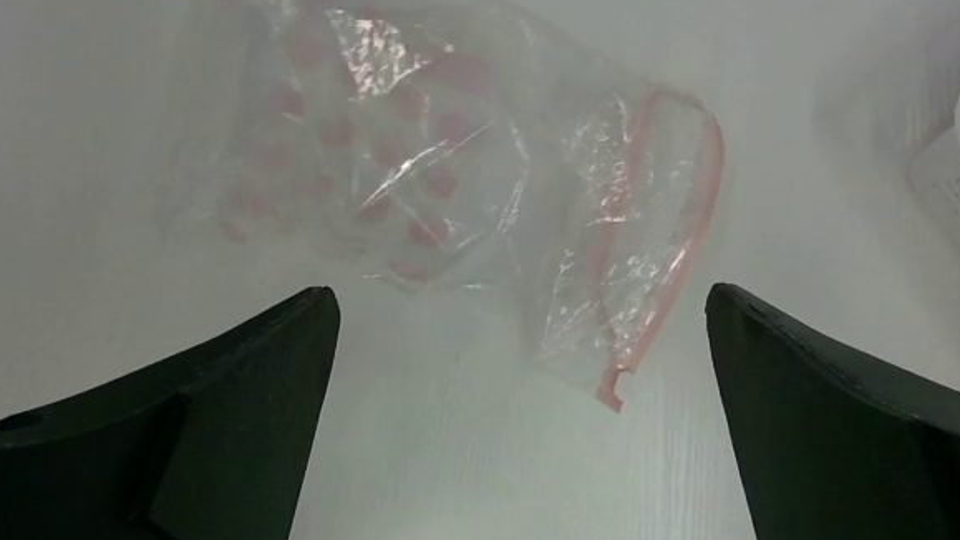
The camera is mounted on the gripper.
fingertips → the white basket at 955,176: 0.407 meters
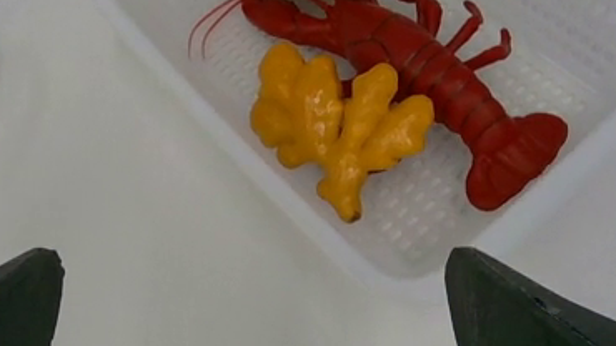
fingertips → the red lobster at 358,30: 0.332 meters
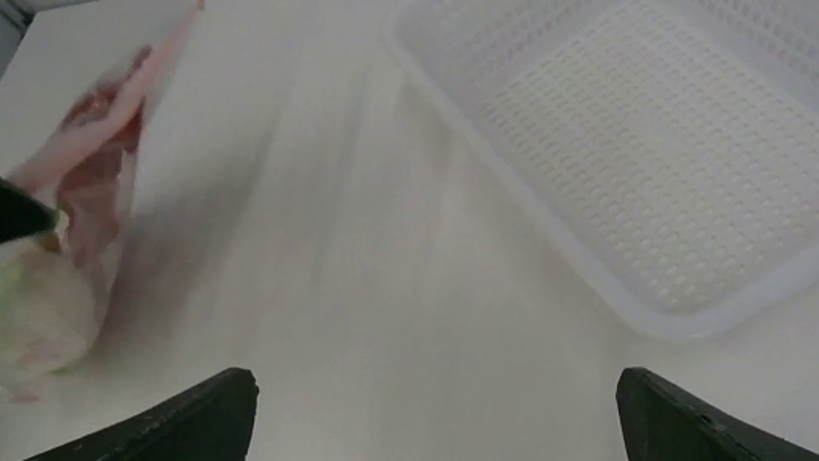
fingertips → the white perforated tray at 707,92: 0.418 meters
